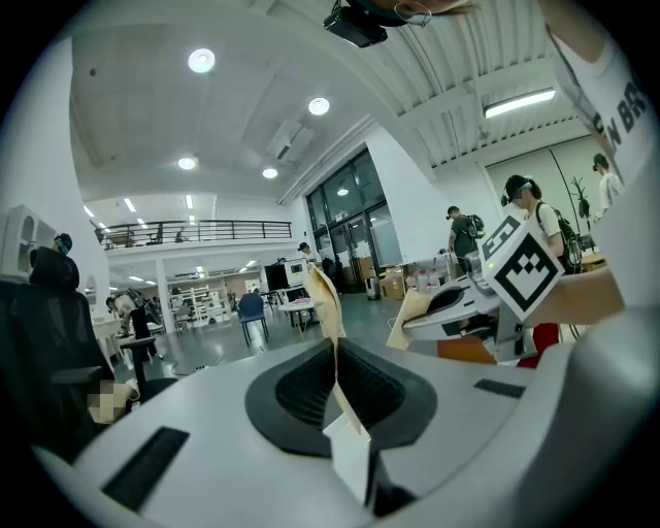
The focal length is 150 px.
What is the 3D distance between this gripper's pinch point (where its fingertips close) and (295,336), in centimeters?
251.5

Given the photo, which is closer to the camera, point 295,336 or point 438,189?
point 295,336

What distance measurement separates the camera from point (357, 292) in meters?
5.11

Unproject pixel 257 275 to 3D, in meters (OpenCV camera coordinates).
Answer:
(-3.190, 0.608, 6.337)

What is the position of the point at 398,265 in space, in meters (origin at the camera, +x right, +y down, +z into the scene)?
(1.634, 0.091, 3.599)

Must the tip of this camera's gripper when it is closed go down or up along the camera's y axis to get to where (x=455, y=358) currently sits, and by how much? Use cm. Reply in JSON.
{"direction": "down", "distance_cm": 57.9}

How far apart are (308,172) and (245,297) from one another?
4.77 meters

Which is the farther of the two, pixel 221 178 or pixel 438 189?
pixel 221 178

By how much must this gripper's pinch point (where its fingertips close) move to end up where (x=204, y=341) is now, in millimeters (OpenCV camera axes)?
(-2617, 1603, 2369)

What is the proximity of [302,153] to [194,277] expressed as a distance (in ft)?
19.50

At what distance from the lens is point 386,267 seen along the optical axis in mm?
4355

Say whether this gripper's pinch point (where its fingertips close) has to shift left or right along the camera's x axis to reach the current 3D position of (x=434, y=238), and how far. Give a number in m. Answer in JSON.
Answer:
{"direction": "right", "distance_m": 2.276}

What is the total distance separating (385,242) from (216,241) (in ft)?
18.10

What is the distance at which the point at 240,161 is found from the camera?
4791 millimetres

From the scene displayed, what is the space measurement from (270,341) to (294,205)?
19.090 ft

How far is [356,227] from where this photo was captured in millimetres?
4957

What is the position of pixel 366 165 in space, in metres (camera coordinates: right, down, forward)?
(1.120, -3.056, 4.409)

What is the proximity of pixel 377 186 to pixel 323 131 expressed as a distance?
252.2 cm

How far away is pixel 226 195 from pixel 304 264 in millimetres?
5164

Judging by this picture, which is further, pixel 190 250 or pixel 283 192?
pixel 283 192

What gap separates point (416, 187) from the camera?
317.9 cm

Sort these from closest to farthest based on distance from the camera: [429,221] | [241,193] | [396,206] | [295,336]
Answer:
[295,336]
[429,221]
[396,206]
[241,193]

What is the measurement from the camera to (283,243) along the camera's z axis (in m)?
6.27

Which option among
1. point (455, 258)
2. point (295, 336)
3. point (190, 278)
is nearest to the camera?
point (295, 336)

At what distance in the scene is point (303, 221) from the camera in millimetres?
6251

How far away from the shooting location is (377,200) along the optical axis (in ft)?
13.86

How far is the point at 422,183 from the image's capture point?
306.2cm
